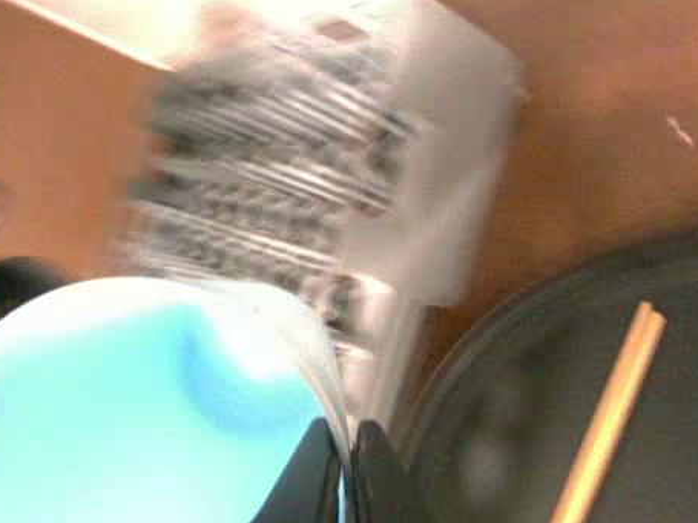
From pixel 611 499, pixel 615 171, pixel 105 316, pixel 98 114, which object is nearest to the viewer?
pixel 105 316

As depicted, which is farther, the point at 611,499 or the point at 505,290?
the point at 505,290

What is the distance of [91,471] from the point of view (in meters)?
0.11

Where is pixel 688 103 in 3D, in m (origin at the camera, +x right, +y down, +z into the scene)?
(0.163, -0.076, 0.239)

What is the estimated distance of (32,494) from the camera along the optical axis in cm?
10.3

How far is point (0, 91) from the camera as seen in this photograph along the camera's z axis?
2.467 feet

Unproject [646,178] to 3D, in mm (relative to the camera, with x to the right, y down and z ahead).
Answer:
(148, -41, 247)

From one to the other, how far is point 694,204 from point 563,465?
0.14 m

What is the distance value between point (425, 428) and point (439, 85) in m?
0.20

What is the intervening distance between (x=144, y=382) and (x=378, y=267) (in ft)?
0.56

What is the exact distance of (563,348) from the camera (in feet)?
0.85

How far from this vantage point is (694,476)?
0.21m

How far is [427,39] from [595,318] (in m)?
0.17

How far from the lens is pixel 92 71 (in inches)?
32.12

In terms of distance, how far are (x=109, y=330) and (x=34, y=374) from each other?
18mm

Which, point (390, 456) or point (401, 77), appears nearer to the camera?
point (390, 456)

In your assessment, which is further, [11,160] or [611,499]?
[11,160]

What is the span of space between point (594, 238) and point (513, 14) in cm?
17.0

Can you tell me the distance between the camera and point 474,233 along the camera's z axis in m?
0.32

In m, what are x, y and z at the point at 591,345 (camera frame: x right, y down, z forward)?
(0.121, 0.042, 0.248)

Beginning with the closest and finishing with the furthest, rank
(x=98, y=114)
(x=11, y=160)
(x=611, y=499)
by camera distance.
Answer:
(x=611, y=499) < (x=11, y=160) < (x=98, y=114)

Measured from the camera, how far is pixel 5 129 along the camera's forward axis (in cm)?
76.3

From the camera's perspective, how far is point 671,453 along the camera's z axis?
0.701ft
